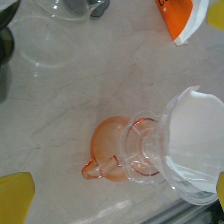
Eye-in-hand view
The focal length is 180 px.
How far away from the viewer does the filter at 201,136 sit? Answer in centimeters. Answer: 18.4
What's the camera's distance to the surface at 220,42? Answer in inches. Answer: 21.9
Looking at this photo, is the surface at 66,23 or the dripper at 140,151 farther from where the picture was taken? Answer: surface at 66,23
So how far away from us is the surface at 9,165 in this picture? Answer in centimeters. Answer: 23.6
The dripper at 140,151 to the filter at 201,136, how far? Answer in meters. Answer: 0.073
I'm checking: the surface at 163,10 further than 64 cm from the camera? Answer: no
